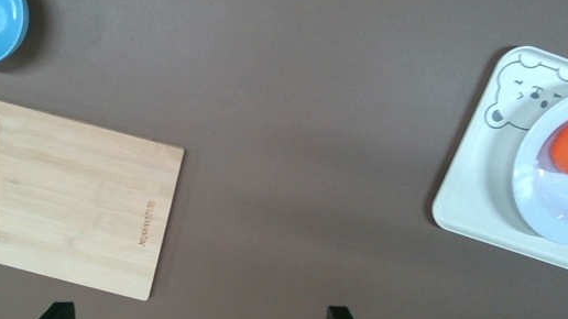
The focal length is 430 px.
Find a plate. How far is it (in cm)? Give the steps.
Position in the image: (544, 190)
Edge pixels: (544, 113), (544, 237)
Apparent span = 237 − 113 = 124 px
Actual span ≈ 17.7 cm
Distance = focal length × actual span ÷ apparent span = 430 × 17.7 ÷ 124 = 61.4 cm
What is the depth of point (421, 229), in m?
0.61
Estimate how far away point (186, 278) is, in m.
0.64
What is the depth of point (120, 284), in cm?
63.3
